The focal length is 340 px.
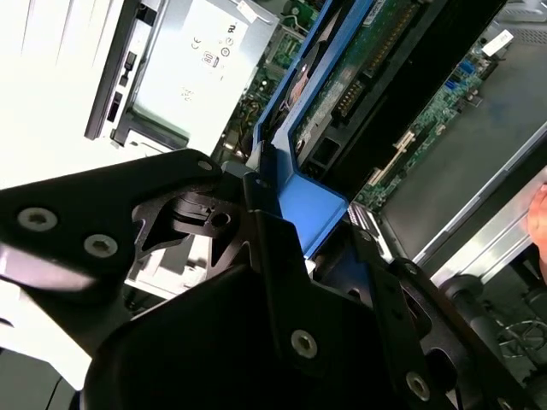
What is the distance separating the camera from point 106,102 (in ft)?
0.884

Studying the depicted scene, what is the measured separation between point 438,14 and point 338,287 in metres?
0.093

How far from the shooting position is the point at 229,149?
415 mm

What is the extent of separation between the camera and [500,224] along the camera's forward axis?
534 millimetres

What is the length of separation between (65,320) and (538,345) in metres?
2.266

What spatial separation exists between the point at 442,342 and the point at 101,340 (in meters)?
0.092

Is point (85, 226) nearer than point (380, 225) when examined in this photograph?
Yes

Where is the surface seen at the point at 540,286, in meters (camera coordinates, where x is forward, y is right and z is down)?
(0.766, 0.614, 0.191)

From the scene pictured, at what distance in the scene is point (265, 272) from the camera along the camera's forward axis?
3.09 inches

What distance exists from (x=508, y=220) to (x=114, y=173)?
0.607 m

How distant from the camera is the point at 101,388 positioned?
51mm

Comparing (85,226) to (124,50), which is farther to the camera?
(124,50)

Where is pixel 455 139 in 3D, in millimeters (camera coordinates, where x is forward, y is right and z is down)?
(408, 223, -77)

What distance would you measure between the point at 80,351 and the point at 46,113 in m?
0.489

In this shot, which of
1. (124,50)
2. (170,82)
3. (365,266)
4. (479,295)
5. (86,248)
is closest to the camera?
(86,248)

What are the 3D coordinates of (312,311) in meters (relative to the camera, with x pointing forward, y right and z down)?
(0.075, 0.009, 0.024)

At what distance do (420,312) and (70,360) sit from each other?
0.322 feet

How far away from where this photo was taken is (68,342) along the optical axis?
0.203 feet

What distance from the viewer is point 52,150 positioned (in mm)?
471

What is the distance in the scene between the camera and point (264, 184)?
0.390ft

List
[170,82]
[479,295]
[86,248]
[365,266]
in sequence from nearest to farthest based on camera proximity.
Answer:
1. [86,248]
2. [365,266]
3. [170,82]
4. [479,295]

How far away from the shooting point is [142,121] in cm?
28.6

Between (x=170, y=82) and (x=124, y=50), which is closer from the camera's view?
(x=124, y=50)
